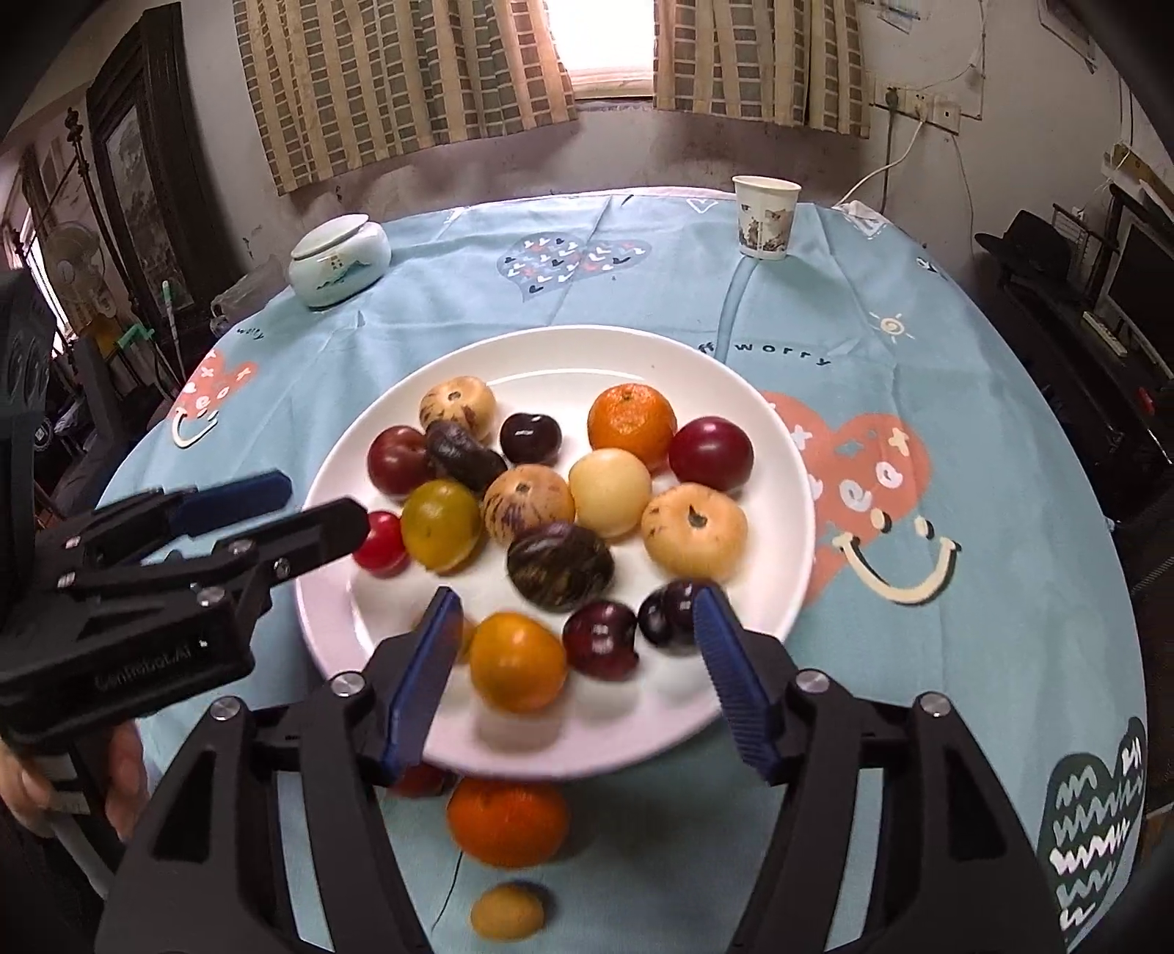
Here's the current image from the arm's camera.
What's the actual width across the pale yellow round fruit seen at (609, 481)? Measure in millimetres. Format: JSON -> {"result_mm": 34}
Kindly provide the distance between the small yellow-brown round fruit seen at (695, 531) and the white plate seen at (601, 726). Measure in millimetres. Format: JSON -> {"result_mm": 87}
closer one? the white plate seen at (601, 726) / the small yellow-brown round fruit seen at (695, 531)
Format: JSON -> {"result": "white plate"}
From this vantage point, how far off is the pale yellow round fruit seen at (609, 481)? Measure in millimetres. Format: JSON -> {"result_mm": 194}
